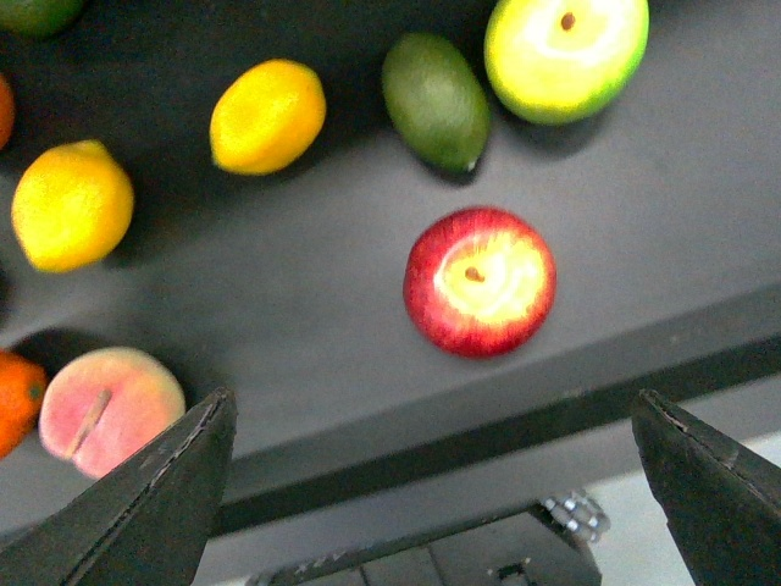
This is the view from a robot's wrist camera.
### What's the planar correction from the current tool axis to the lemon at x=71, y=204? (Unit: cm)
The in-plane displacement from the gripper axis to the lemon at x=71, y=204 amounts to 21.8 cm left and 3.4 cm down.

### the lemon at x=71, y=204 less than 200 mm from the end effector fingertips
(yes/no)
no

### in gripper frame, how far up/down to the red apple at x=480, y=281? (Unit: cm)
Move the gripper 4.8 cm down.

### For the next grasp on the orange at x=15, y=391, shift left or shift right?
left

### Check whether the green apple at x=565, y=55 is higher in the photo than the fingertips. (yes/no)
Yes.

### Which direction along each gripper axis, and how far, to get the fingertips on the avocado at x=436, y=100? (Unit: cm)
The gripper should go 1.7 cm right, 3.0 cm up and 21.7 cm forward.

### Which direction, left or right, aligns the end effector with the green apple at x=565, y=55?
Pretty sure it's right.

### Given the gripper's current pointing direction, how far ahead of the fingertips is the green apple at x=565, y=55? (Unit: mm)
208 mm along the approach axis.

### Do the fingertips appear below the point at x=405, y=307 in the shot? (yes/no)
Yes.

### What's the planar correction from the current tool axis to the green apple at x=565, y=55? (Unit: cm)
Move 8.3 cm right and 5.4 cm up.

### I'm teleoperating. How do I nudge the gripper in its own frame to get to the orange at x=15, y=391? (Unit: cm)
The fingertips will meet the orange at x=15, y=391 after a gripper-frame move of 26.9 cm left, 15.3 cm down and 18.0 cm forward.

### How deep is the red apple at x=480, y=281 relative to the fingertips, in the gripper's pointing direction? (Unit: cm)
That'd be 14.7 cm.

